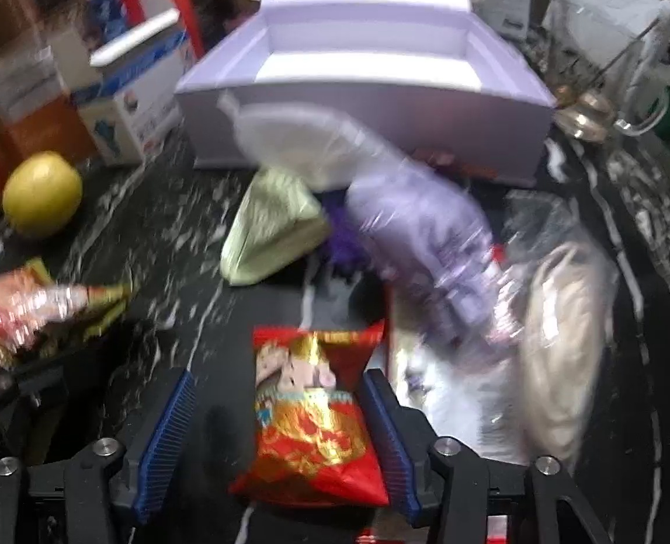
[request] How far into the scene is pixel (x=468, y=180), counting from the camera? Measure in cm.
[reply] 20.3 cm
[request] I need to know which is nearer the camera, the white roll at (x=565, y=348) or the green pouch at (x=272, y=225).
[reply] the white roll
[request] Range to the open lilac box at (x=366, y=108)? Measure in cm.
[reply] 18.0 cm
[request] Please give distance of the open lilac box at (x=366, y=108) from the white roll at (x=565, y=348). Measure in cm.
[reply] 14.9 cm
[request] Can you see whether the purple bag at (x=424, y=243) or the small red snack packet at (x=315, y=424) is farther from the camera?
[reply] the purple bag
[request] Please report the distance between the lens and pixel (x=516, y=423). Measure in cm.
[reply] 11.0 cm
